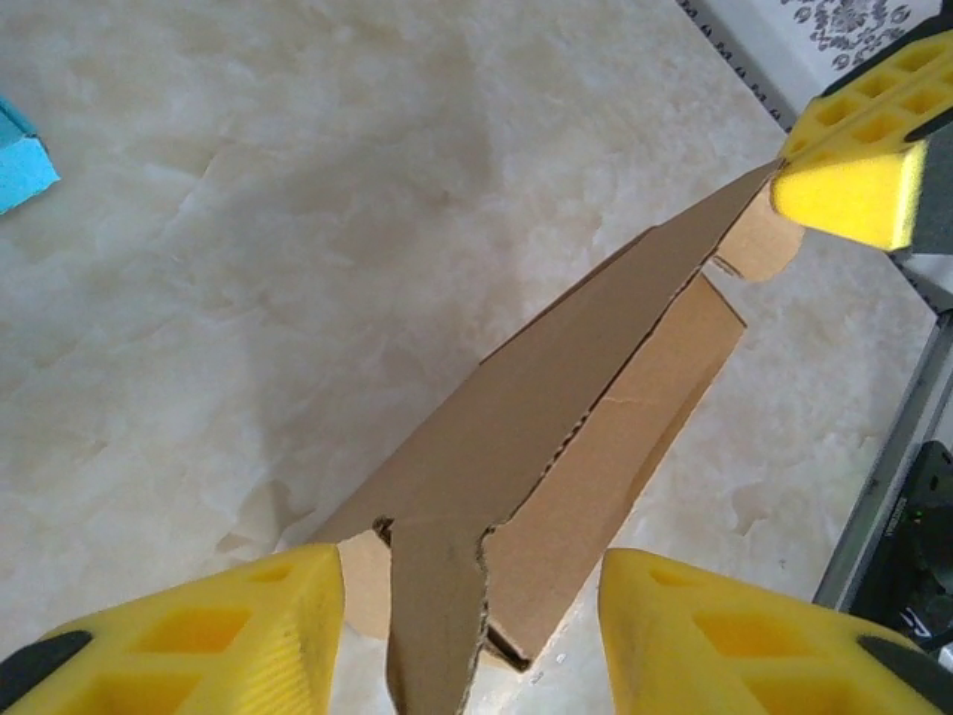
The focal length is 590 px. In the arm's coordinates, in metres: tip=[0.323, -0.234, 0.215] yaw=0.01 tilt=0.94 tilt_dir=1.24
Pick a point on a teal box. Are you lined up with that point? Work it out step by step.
Teal box: pixel (27, 172)
Going straight down, the gripper lands at: (457, 578)
Offset right in the image: about -0.137 m
Offset up in the image: about 0.174 m
Image right, in the arm's axes = (cos(yaw), sin(yaw)) = (cos(0.01), sin(0.01)) = (1.000, 0.010)
Image up, in the arm's axes = (-sin(yaw), cos(yaw)) = (-0.010, 1.000)
Move = offset right * image right + offset up * image up = -0.137 * (1.000, 0.010) + 0.174 * (-0.010, 1.000) = (-0.139, 0.173) m
New position = tip + move = (0.323, -0.234) + (-0.139, 0.173) = (0.184, -0.061) m
Length of the move = sqrt((-0.139)^2 + 0.173^2) = 0.222 m
Lined up (within 0.02 m)? 0.222 >= 0.02, so no
